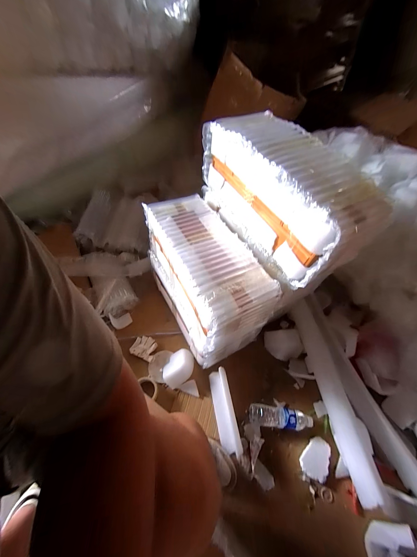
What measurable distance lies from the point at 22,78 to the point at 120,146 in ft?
1.690

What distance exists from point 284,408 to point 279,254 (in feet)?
1.824

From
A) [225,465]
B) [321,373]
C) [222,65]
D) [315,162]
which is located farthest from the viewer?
[222,65]

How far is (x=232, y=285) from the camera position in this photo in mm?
541

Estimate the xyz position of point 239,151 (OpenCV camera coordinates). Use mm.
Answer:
(84, -340, 569)

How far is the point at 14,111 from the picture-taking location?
3.367 feet

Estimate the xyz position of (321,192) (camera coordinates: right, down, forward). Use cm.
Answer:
(24.5, -18.7, 46.0)

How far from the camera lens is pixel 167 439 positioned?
285 millimetres

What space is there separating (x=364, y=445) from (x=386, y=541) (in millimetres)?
202

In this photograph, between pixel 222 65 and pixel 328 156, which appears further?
pixel 222 65

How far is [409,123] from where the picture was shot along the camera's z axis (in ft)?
4.884

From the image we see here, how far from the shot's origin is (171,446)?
0.280 meters

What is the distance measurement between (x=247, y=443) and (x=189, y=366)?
313mm

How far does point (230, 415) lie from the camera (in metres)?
0.716

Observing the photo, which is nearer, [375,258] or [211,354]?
[211,354]

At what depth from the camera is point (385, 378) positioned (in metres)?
0.744

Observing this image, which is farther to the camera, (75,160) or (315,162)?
(75,160)

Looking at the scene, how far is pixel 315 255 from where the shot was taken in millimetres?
492

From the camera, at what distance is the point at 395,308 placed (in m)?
0.741

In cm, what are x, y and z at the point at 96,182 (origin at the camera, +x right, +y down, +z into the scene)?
(-72.0, -61.6, 135.9)

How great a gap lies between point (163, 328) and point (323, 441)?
28.44 inches

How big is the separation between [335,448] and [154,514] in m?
0.749

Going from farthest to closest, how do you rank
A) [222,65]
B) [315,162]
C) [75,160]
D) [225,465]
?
[75,160] → [222,65] → [225,465] → [315,162]
